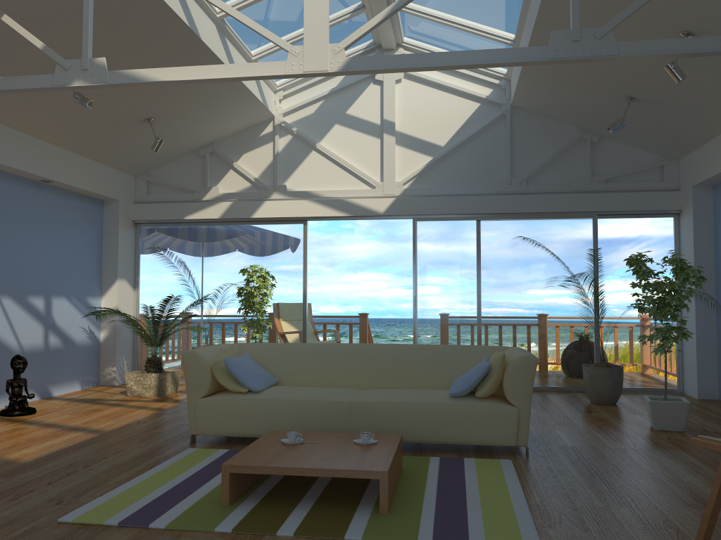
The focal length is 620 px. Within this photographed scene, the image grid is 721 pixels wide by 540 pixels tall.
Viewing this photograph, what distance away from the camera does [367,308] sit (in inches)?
547

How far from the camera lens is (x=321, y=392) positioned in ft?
14.2

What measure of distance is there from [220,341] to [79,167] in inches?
99.6

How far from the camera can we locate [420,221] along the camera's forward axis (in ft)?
23.8

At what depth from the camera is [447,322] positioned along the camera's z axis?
7172 millimetres

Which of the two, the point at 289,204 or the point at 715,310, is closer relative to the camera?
the point at 715,310

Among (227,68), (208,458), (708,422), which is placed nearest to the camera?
(227,68)

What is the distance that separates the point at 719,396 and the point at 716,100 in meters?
3.00

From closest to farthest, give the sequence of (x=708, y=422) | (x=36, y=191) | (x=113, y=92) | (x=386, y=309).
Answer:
1. (x=708, y=422)
2. (x=113, y=92)
3. (x=36, y=191)
4. (x=386, y=309)

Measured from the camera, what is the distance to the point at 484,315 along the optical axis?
711 cm

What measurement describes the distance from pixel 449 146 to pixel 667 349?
345cm

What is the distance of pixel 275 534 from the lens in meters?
2.64

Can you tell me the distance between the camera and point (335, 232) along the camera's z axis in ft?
45.8

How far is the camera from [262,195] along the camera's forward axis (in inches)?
297

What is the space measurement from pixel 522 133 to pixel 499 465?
454cm

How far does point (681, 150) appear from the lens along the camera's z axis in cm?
654

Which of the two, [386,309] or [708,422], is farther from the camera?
[386,309]

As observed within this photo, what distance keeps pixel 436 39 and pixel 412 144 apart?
3.89 feet

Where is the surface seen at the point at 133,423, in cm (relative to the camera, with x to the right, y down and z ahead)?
(-184, 125, 506)

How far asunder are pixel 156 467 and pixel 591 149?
18.7ft

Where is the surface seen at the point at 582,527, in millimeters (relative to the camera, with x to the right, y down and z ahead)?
(973, 1130, 2735)

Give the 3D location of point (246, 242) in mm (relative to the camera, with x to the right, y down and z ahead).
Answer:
(-1398, -340, 7631)

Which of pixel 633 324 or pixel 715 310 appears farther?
pixel 633 324
